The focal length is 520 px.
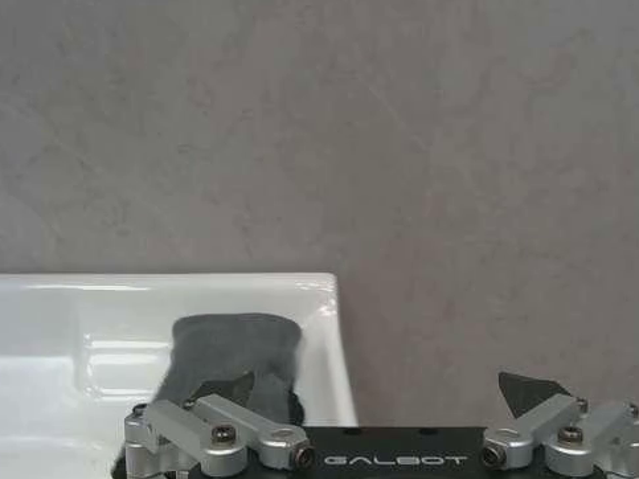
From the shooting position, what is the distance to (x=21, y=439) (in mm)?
376

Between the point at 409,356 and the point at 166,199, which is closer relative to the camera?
the point at 166,199

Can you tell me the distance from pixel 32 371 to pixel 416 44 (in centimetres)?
40.4

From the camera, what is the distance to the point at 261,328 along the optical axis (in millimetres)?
408

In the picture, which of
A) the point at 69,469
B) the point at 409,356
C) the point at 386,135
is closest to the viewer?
the point at 69,469

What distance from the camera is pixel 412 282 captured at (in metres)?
0.480

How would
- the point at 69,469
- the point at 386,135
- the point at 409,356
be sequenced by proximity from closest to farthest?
1. the point at 69,469
2. the point at 386,135
3. the point at 409,356

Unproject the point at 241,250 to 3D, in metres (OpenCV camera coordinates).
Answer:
(-0.067, 0.010, 0.451)

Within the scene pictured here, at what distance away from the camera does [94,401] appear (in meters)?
0.401

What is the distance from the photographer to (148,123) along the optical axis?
401mm

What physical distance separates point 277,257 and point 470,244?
17.7cm

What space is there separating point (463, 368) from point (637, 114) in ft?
0.955

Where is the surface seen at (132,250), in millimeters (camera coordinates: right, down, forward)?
(-156, 10, 441)

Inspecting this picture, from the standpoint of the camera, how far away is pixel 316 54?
1.286 ft

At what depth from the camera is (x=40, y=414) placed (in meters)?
0.395

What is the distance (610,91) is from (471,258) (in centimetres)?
18.4

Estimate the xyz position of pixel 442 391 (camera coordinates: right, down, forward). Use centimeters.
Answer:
(13.2, 16.3, 53.8)

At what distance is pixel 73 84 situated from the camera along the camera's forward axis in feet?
1.262

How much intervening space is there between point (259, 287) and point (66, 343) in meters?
0.163

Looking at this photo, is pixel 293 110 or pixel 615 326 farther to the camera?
pixel 615 326

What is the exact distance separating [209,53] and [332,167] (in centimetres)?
12.6

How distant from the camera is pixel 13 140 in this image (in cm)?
39.6

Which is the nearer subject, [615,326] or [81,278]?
[81,278]
